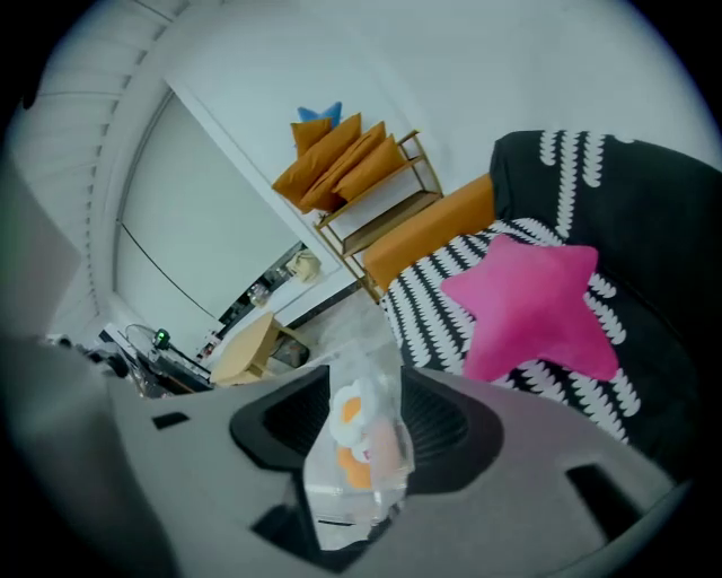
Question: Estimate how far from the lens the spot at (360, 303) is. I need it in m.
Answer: about 1.342 metres

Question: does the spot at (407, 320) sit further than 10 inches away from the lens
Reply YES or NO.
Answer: YES

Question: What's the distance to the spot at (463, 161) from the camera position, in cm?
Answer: about 68.6 centimetres

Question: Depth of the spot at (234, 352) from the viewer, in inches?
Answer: about 41.0 inches

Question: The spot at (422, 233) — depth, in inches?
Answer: about 21.2 inches

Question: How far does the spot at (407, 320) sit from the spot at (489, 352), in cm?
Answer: about 29.2 centimetres

